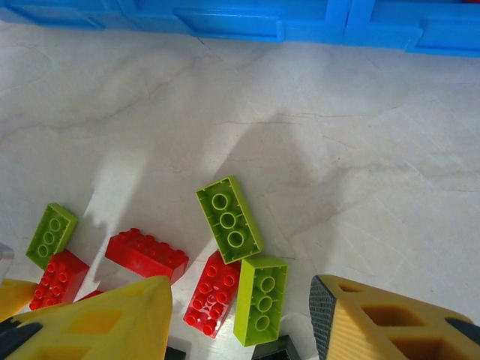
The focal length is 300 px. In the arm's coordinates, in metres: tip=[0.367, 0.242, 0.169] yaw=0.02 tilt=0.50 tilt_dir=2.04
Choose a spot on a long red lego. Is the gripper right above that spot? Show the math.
Long red lego: at (212, 299)
Spot straight below the gripper: (283, 221)
Gap right in the image ≈ -0.057 m
Gap up in the image ≈ -0.064 m
Image right, in the arm's axes = (cos(yaw), sin(yaw)) = (cos(0.02), sin(0.02)) = (1.000, 0.020)
Image up, in the arm's axes = (-sin(yaw), cos(yaw)) = (-0.020, 1.000)
Move = gap right × image right + gap up × image up = -0.057 × (1.000, 0.020) + (-0.064) × (-0.020, 1.000) = (-0.056, -0.065) m
Goal = tip + move = (0.367, 0.242) + (-0.056, -0.065) = (0.311, 0.177) m
Length of the move = √((-0.056)² + (-0.065)²) = 0.086 m
Lined up (within 0.02 m)? 0.086 ≥ 0.02, so no
